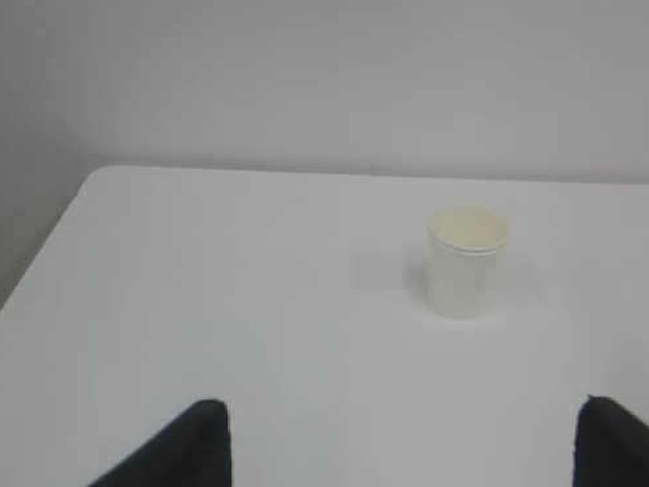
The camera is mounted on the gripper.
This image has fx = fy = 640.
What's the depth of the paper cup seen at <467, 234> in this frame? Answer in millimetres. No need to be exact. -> approximately 571 mm
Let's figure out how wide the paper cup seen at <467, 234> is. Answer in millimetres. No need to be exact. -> approximately 59 mm
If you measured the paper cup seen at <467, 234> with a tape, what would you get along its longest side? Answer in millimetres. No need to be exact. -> approximately 103 mm
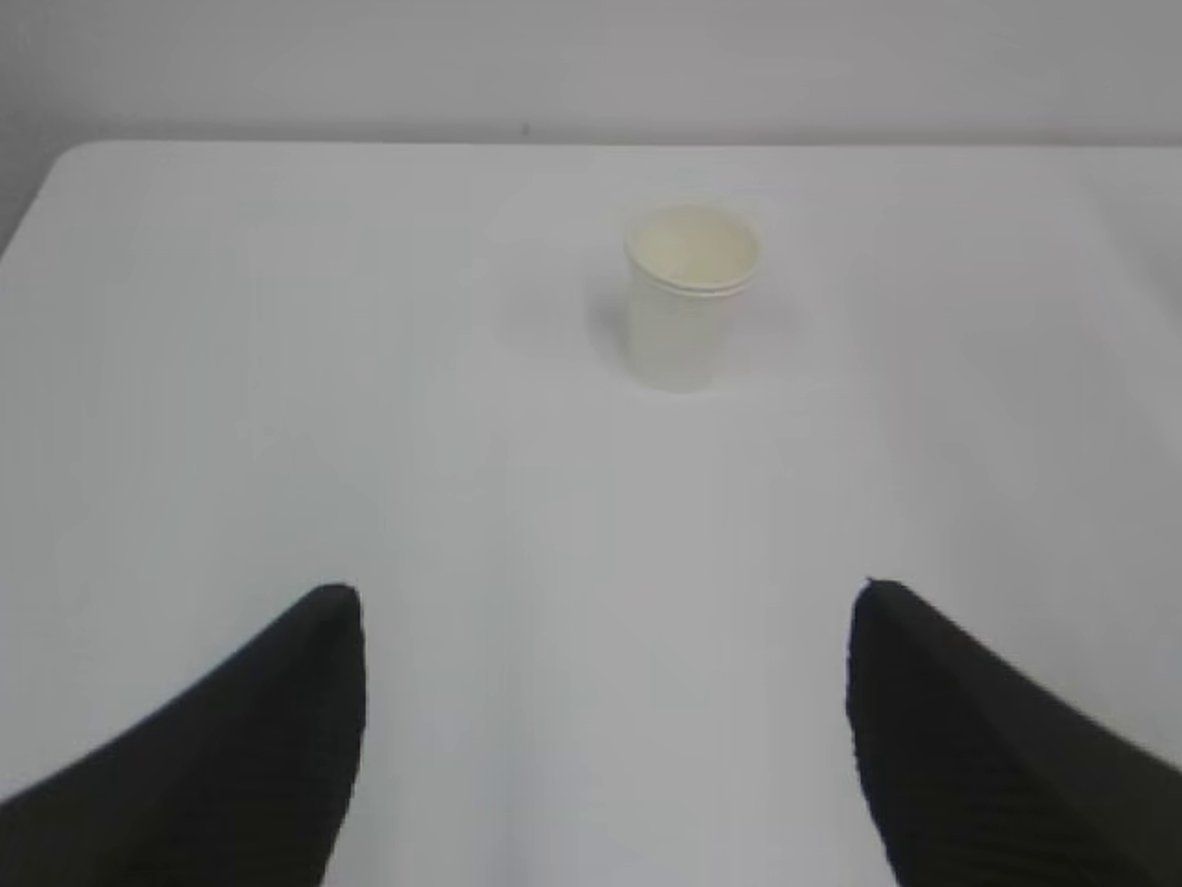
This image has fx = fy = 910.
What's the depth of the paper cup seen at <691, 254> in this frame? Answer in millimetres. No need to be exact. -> approximately 485 mm
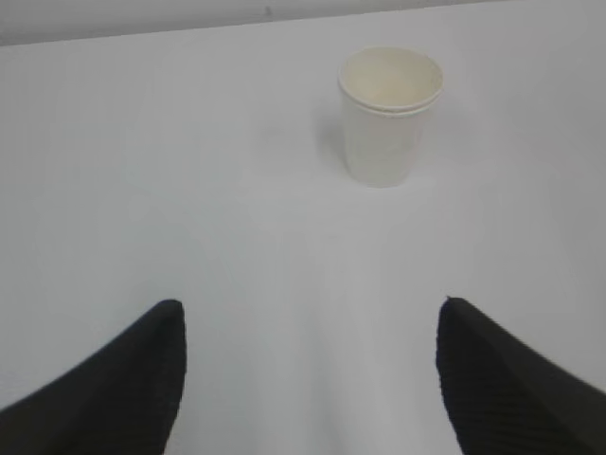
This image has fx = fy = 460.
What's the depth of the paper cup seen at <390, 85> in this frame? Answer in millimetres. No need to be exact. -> approximately 333 mm
